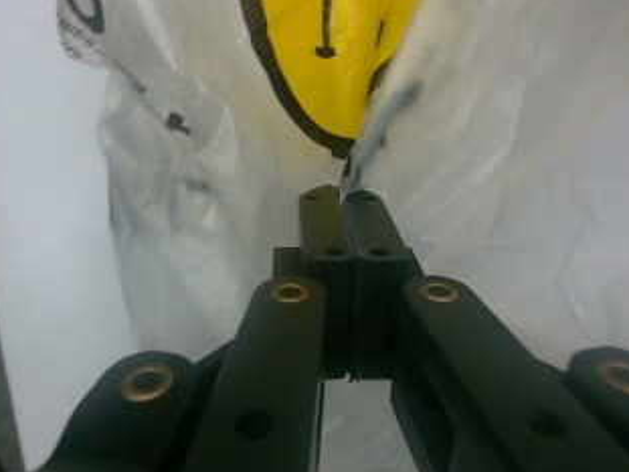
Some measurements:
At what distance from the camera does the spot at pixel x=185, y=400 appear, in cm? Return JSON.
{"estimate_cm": 5.7}

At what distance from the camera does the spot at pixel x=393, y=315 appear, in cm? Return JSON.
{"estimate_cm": 8.4}

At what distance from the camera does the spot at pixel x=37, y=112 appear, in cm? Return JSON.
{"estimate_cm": 17.8}

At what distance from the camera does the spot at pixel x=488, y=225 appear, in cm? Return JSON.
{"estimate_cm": 14.7}

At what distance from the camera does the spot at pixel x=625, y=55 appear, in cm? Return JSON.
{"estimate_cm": 15.0}

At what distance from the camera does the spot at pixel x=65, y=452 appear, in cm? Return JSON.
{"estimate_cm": 4.9}

